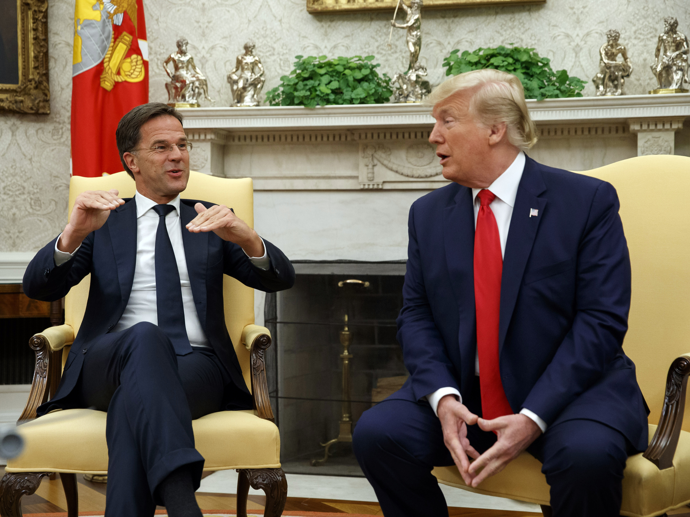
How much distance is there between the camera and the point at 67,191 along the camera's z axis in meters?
3.52

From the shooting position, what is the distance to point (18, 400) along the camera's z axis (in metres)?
3.30

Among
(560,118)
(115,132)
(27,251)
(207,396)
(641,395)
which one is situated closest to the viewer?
(641,395)

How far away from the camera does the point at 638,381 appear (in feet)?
5.86

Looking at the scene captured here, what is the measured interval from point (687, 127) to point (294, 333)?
2.08 m

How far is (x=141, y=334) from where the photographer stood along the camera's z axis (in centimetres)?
156

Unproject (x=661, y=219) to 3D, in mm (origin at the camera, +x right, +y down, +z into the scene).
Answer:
(860, -108, 1789)

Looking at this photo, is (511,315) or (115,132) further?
(115,132)

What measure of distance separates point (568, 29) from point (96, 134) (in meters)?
2.31

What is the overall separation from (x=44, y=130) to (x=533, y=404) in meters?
3.11

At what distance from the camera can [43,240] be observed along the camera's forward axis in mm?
3492

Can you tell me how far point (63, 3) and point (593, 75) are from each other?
9.10ft

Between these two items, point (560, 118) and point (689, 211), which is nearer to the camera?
point (689, 211)

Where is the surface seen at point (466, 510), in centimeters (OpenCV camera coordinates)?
(47, 97, 251)

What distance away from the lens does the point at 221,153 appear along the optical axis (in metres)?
3.43

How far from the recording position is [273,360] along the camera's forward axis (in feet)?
10.1

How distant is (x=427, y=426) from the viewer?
146 centimetres

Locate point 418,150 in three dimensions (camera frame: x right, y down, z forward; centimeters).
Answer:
(36, -54, 324)

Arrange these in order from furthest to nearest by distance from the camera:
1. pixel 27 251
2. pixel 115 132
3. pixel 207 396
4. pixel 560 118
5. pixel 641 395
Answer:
pixel 27 251 → pixel 560 118 → pixel 115 132 → pixel 207 396 → pixel 641 395

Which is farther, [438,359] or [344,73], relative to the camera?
[344,73]

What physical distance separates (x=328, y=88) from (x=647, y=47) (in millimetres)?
1526

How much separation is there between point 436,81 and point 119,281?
6.68 feet

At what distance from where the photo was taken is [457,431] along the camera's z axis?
4.56ft
